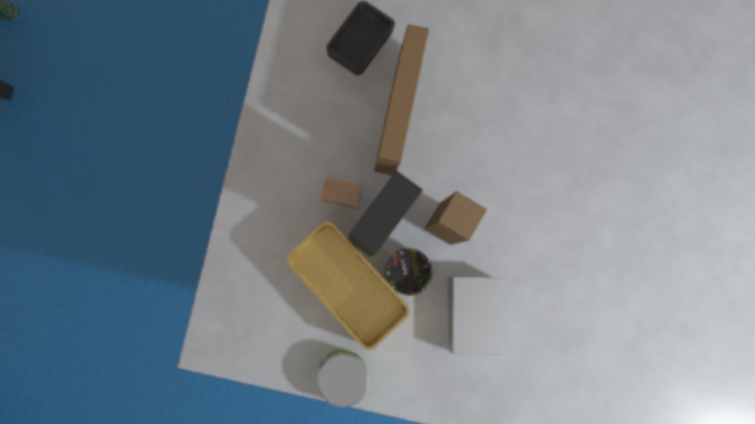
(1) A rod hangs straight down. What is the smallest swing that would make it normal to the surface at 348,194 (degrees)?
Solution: 1
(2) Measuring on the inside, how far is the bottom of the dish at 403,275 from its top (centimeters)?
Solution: 2.0
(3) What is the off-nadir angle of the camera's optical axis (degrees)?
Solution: 8
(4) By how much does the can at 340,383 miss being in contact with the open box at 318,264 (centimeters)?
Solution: 1.9
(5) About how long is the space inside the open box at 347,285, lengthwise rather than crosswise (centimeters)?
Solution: 19.1
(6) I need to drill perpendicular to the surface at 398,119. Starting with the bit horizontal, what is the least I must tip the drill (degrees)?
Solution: 90
